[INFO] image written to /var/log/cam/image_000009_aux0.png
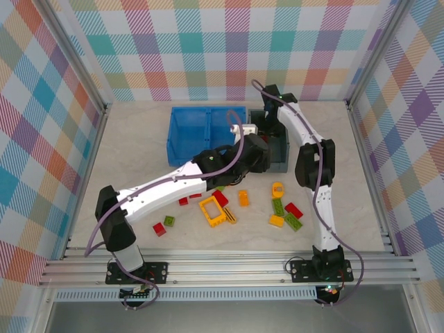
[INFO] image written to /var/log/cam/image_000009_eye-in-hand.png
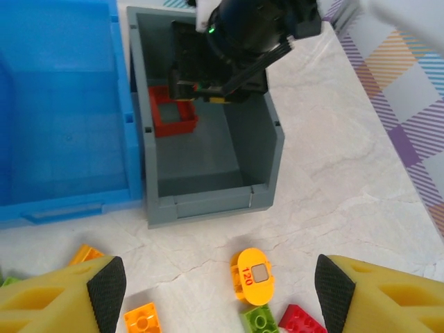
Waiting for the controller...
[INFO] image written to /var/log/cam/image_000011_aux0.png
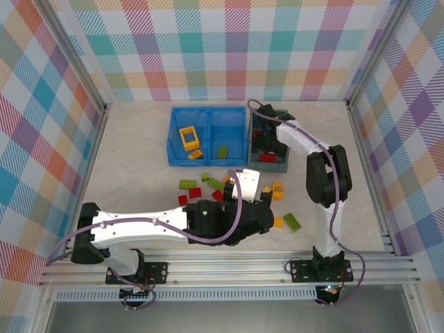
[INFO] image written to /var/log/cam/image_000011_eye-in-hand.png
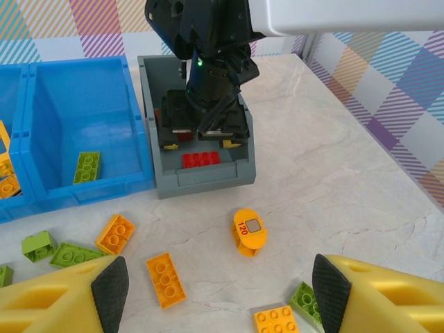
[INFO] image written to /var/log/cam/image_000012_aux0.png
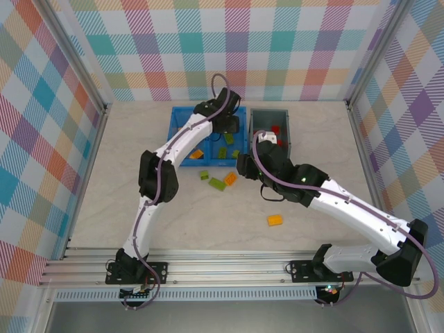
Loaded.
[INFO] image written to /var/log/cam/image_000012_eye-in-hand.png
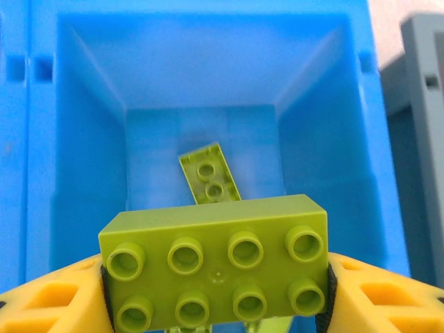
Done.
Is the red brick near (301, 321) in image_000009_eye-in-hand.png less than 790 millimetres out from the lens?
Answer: yes
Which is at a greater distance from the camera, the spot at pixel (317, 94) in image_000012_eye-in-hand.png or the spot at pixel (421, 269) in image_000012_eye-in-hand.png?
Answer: the spot at pixel (317, 94) in image_000012_eye-in-hand.png
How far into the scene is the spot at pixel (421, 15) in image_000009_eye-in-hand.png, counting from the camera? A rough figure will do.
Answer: 113 millimetres
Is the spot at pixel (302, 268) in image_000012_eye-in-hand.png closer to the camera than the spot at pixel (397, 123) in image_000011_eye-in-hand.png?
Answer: yes
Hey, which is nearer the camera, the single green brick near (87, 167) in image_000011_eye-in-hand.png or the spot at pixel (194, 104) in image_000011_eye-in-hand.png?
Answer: the spot at pixel (194, 104) in image_000011_eye-in-hand.png
